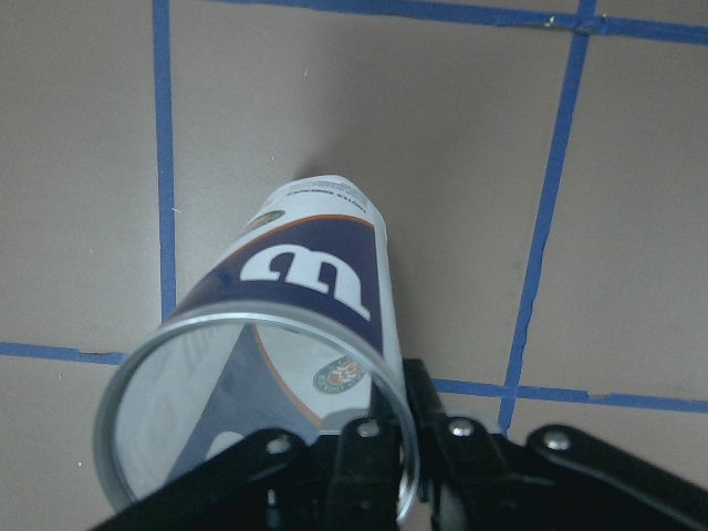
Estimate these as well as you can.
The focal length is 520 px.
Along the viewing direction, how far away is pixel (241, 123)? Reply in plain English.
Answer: From the look of it, pixel (241, 123) is 0.315 m from the camera.
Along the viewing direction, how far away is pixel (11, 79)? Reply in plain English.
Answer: From the look of it, pixel (11, 79) is 0.310 m from the camera.
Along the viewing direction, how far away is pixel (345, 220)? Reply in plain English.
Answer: From the look of it, pixel (345, 220) is 0.205 m from the camera.
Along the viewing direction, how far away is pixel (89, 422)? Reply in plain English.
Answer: From the look of it, pixel (89, 422) is 0.378 m from the camera.
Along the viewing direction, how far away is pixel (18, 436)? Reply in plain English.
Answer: From the look of it, pixel (18, 436) is 0.383 m from the camera.
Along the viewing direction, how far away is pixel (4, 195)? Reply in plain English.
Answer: From the look of it, pixel (4, 195) is 0.331 m from the camera.
